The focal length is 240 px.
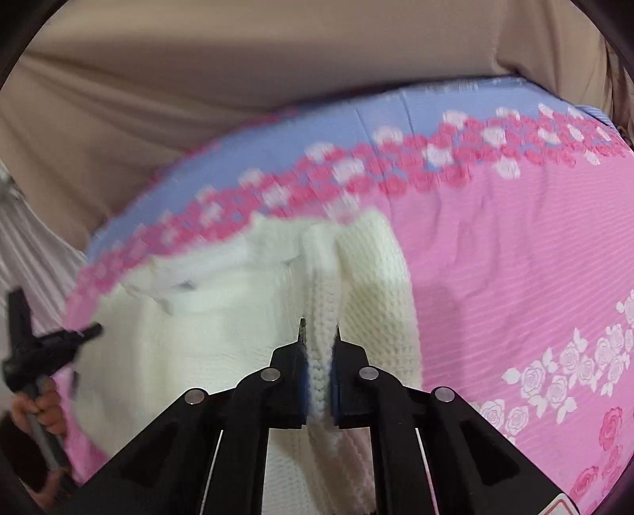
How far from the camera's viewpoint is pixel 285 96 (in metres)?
0.395

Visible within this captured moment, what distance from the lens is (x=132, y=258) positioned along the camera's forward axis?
1.191 feet

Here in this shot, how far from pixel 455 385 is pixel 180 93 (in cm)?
60.6

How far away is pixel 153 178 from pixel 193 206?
0.375 m

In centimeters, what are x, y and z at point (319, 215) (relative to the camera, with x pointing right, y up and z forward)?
(0.2, 5.1, 24.5)

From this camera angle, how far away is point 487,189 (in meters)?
0.193

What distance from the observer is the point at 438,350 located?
0.146 m

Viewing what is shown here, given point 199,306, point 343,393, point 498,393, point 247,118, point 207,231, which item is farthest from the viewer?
point 247,118

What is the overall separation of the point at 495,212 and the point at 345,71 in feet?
1.111

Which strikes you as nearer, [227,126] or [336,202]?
[336,202]

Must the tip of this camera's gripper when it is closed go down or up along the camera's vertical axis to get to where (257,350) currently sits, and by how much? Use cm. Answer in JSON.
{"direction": "down", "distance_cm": 3.1}

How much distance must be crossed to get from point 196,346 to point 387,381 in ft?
0.625

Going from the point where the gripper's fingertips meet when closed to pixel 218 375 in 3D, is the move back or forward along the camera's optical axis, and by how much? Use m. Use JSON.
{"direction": "forward", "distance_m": 0.053}

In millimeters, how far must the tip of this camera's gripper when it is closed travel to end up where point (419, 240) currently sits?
120

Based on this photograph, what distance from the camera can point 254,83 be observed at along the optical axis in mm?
353

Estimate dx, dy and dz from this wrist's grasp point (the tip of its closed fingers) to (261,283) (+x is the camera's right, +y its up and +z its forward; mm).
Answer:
(-51, 21, 85)

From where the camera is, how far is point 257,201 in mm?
293

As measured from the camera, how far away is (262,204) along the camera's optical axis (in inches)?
11.30

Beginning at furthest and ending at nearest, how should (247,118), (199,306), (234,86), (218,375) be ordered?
(247,118)
(234,86)
(199,306)
(218,375)

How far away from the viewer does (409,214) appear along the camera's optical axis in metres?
0.210

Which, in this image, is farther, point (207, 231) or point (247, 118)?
point (247, 118)

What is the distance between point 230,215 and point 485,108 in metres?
0.404

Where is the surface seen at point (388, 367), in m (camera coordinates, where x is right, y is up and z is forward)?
(0.035, -0.051, 0.113)

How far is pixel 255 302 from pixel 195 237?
0.166m

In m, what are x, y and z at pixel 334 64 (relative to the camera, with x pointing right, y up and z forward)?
(0.027, 0.337, 0.308)

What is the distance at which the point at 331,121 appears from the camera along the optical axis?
338 mm

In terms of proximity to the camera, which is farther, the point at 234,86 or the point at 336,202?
the point at 234,86
